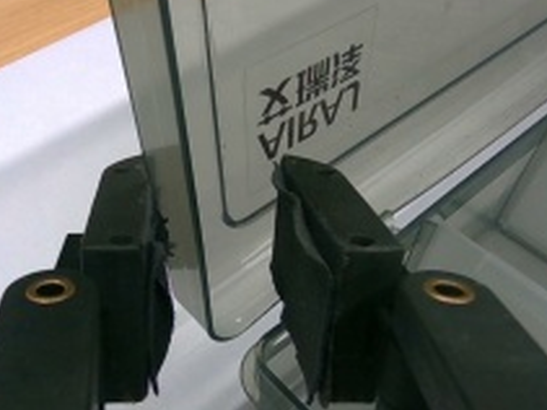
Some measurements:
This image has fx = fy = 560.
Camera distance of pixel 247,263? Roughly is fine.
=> about 4in
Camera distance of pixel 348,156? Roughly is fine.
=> about 5in
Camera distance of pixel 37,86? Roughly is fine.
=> about 8in
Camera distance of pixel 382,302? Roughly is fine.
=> about 3in
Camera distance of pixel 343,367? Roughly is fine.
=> about 3in
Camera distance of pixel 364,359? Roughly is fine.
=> about 3in
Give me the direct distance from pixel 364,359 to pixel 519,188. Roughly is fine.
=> about 4in
